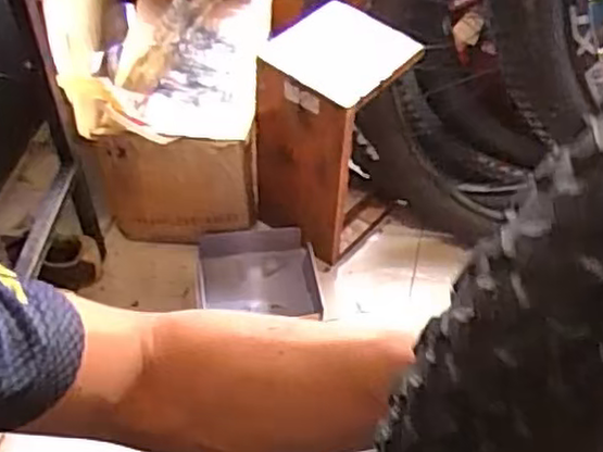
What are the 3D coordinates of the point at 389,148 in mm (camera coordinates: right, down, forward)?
(175, -149, 1469)

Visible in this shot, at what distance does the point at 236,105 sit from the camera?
1.319m

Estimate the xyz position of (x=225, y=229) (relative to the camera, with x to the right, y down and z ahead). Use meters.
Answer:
(-0.137, 0.011, 1.378)

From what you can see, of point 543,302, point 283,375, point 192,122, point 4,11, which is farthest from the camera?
point 192,122

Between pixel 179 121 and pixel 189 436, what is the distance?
0.934 metres

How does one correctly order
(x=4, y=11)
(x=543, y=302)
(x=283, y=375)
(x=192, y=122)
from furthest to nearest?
(x=192, y=122)
(x=4, y=11)
(x=283, y=375)
(x=543, y=302)

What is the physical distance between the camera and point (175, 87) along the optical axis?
1317mm

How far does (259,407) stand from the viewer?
366 mm

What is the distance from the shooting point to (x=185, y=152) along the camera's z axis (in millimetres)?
1267

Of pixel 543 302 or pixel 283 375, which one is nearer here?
pixel 543 302

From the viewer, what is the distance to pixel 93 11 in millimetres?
1367

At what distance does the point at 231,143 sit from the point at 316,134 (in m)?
0.141

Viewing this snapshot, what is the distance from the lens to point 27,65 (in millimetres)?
1105

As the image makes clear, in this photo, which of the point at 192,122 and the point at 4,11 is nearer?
the point at 4,11

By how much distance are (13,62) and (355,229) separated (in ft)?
2.178

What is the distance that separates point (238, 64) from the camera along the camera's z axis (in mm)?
1422

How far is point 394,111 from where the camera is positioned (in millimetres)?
1465

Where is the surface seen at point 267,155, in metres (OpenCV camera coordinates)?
(-0.056, -0.119, 1.329)

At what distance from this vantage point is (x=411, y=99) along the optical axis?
1.453 m

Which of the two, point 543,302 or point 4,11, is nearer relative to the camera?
point 543,302

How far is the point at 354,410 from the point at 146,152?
0.984 metres

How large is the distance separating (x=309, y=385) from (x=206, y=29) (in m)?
1.137

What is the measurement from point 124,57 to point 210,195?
0.879 ft
